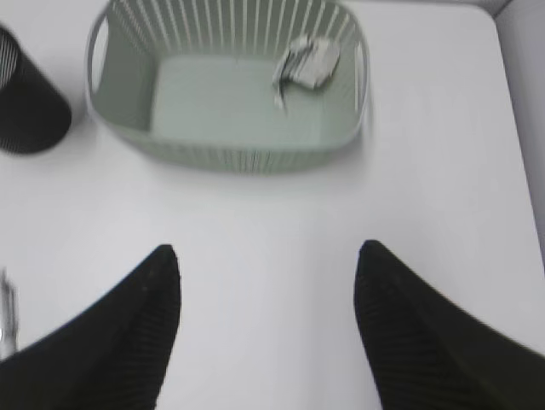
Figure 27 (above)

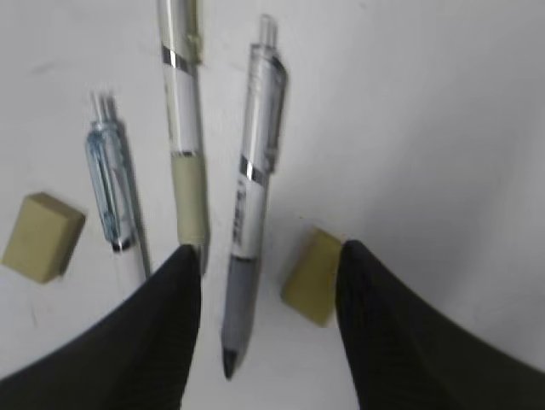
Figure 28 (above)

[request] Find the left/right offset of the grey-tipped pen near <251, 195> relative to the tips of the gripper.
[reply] With respect to the gripper tips, the lateral displacement of the grey-tipped pen near <251, 195> is 7 millimeters to the left.
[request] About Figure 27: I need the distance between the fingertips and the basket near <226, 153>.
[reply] From the end effector fingertips to the basket near <226, 153> it is 198 millimeters.
